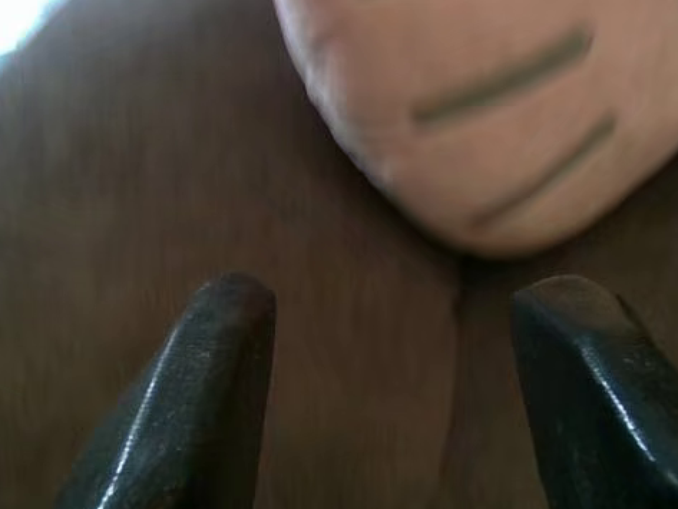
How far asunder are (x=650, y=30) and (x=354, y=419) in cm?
20.2

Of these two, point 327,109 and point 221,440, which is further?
point 327,109

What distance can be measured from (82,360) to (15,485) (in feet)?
0.169

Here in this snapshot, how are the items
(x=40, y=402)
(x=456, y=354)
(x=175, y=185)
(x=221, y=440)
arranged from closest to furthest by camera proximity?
(x=221, y=440), (x=40, y=402), (x=175, y=185), (x=456, y=354)

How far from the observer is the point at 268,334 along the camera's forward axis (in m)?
0.091

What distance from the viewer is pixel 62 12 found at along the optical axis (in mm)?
329

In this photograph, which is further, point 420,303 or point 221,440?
point 420,303

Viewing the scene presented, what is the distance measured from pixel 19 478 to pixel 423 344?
6.57 inches

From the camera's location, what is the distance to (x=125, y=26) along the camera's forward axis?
11.67 inches

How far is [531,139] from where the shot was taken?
0.249m

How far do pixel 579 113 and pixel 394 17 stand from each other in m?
0.093

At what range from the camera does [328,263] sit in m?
0.246

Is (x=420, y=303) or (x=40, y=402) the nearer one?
(x=40, y=402)

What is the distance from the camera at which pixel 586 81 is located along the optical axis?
24.0cm

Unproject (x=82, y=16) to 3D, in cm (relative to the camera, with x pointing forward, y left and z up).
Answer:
(31.4, 13.8, 12.8)

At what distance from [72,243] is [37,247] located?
0.013m

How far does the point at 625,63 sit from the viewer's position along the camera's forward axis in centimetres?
24.4

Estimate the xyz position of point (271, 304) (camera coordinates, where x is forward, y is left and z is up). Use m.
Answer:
(0.091, 0.011, -0.008)

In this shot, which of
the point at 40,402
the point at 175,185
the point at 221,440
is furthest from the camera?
the point at 175,185

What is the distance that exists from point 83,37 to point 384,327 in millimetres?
210

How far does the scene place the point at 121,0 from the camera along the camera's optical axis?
0.315m

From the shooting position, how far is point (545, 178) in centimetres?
26.6

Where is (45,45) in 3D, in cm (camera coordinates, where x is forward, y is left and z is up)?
(30.1, 15.1, 10.8)
